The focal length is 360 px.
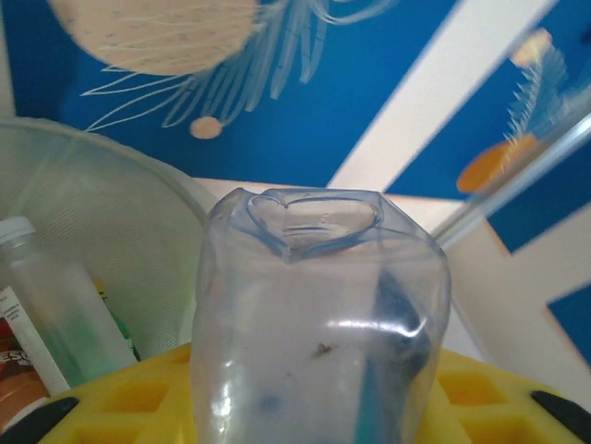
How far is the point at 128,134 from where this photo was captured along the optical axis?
41.4 cm

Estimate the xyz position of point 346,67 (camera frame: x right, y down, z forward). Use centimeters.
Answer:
(6.0, -18.0, 42.5)

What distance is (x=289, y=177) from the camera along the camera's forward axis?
55.8cm

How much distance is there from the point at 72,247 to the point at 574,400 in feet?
2.71

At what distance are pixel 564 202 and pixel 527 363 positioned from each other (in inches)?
12.76

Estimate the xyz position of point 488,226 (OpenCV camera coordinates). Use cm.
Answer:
(42.2, 1.0, 79.4)

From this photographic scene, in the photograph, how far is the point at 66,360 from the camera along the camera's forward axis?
295 millimetres

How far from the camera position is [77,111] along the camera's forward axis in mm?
372

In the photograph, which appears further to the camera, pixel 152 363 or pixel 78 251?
pixel 78 251

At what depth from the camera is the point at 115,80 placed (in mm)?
359

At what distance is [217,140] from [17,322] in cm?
28.0

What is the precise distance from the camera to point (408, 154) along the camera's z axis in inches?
23.50

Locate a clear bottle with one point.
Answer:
(319, 305)

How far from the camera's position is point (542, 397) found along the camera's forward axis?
0.06m

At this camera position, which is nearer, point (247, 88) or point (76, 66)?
point (76, 66)

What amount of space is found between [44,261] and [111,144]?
0.13 meters

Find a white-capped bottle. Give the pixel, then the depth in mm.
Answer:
(46,305), 294 mm

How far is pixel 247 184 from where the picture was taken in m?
0.54

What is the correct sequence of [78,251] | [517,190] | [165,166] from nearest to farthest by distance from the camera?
[165,166] → [78,251] → [517,190]
